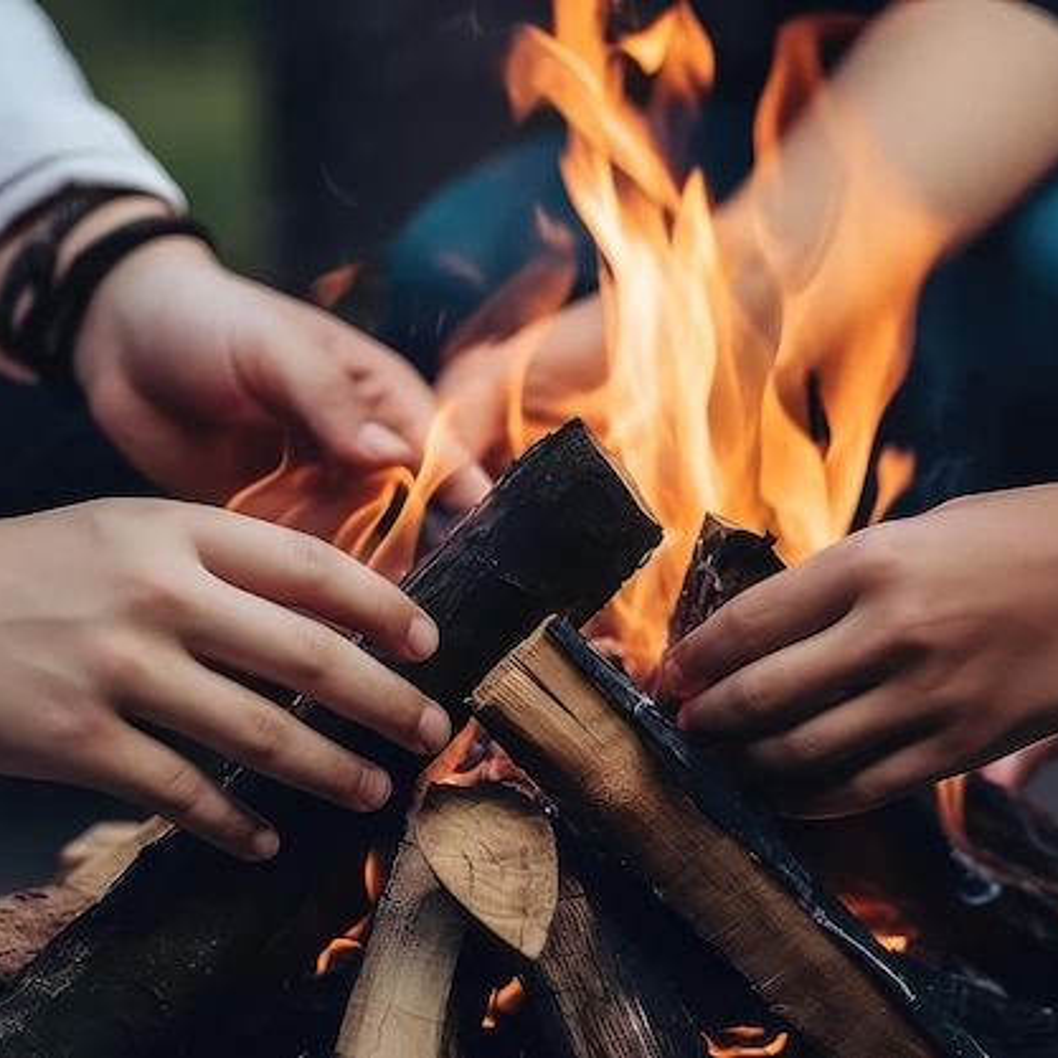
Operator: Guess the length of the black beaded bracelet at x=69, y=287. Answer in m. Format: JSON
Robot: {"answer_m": 0.07}
